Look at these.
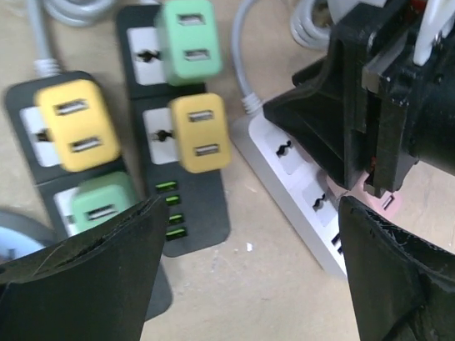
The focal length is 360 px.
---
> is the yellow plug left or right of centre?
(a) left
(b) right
(a) left
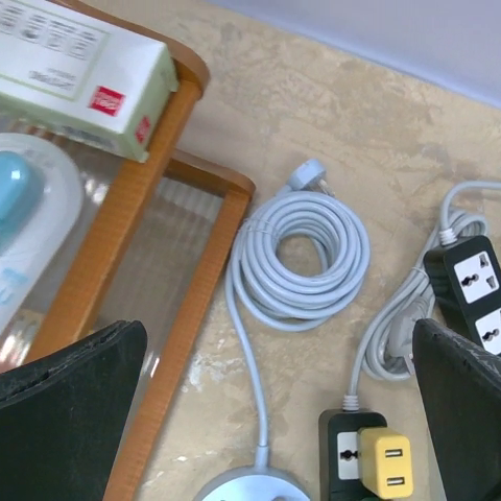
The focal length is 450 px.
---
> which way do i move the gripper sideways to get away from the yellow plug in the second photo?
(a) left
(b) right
(a) left
